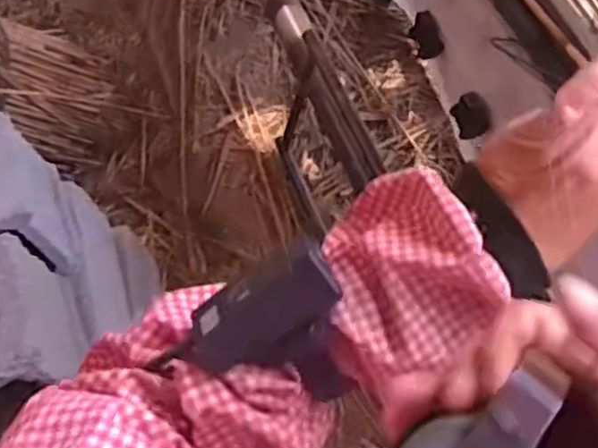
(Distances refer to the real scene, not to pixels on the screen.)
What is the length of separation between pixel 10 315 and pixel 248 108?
0.89 metres

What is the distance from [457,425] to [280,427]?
0.13 metres

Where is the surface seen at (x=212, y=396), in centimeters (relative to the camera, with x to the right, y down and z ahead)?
(-3.9, 7.8, 34.8)

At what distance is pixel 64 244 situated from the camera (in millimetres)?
1044

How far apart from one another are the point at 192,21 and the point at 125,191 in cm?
46.8

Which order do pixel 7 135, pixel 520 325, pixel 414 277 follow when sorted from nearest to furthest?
pixel 520 325, pixel 414 277, pixel 7 135

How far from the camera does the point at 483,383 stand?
0.847 ft

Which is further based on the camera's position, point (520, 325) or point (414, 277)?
point (414, 277)

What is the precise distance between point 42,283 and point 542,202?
83.3 centimetres

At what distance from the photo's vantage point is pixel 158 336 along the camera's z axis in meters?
0.37

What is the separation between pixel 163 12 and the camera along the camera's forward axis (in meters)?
1.74

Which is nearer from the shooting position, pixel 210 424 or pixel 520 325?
pixel 520 325

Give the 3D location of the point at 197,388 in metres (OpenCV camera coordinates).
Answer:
(-0.045, 0.074, 0.346)

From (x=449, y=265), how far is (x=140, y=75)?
1481 millimetres

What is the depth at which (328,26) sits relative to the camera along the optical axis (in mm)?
1699

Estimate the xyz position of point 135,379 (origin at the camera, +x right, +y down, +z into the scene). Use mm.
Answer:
(-76, 72, 359)

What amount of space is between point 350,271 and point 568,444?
138 millimetres

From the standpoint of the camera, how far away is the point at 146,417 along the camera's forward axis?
1.133ft

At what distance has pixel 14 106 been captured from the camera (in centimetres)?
134.4

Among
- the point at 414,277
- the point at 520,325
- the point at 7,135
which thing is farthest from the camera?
the point at 7,135

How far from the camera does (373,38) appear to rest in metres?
1.76

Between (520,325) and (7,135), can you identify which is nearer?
(520,325)

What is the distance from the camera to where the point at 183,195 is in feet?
5.25
